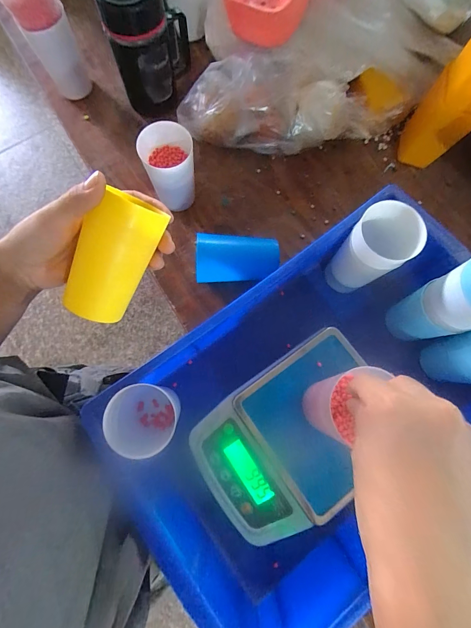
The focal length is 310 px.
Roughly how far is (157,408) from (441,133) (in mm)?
527

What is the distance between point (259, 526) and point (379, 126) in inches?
23.08

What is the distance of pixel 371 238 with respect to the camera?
354 mm

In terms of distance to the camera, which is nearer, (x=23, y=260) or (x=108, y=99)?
(x=23, y=260)

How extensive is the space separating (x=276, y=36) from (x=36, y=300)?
139.5 centimetres

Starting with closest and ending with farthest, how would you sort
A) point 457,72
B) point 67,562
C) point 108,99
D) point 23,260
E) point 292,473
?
point 67,562, point 23,260, point 292,473, point 457,72, point 108,99

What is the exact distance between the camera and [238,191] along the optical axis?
0.469 metres

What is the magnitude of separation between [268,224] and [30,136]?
78.50 inches

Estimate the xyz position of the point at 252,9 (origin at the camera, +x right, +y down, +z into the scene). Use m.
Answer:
(0.023, -0.424, 0.424)

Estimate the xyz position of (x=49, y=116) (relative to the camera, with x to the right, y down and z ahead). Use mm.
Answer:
(-1054, -1122, 1728)

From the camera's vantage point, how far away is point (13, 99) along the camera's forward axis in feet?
6.311

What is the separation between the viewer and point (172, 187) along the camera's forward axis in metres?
0.398

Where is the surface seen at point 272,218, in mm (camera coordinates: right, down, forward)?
(55, -143, 460)

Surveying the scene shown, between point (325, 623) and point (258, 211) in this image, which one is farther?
point (258, 211)

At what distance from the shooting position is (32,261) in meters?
0.259

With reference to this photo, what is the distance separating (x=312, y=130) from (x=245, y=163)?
0.347 ft

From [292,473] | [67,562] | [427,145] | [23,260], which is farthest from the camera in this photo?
[427,145]

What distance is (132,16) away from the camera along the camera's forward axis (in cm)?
41.5

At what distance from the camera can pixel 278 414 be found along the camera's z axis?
0.337 meters

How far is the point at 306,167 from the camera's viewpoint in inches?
19.23

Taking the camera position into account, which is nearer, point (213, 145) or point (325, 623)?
point (325, 623)

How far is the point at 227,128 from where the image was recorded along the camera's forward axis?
44.7cm

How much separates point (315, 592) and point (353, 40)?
0.705 meters
